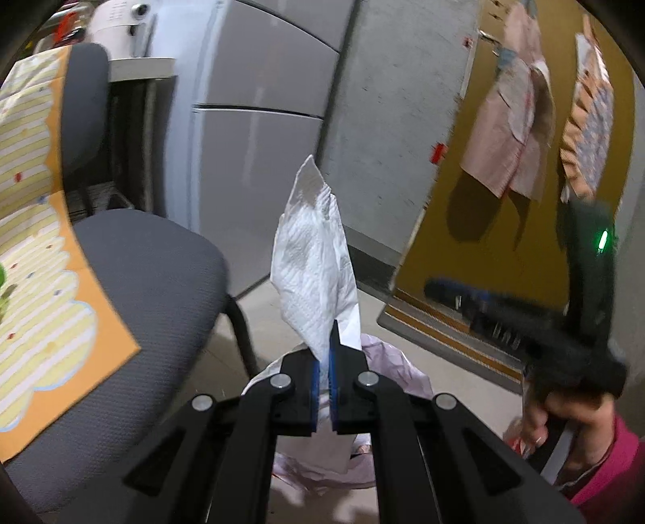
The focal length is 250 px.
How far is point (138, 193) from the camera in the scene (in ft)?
1.722

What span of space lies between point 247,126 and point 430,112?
0.606 metres

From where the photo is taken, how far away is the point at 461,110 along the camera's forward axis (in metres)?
0.541

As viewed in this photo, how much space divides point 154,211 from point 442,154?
3.010 ft

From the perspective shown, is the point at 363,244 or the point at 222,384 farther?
the point at 363,244

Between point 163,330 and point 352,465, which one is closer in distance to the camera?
point 163,330

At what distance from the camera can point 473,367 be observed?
30.66 inches

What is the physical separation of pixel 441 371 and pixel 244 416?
878mm

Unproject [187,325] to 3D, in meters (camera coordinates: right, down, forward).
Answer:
(-0.104, 0.041, 0.169)

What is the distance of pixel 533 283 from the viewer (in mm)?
670

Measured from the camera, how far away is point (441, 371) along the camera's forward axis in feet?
2.469

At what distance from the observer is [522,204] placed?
58.5cm

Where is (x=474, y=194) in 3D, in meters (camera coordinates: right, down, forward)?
(0.478, -0.243, 0.648)

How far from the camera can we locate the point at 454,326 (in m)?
0.937

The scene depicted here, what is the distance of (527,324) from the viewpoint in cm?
10.5

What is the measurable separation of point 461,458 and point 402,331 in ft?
2.948

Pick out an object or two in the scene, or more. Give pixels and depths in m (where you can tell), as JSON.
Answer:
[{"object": "white paper napkin", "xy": [314, 257], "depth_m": 0.097}, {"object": "striped yellow cloth", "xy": [28, 262]}, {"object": "pale pink trash bag", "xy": [397, 362]}]

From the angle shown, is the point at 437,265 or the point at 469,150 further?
the point at 437,265
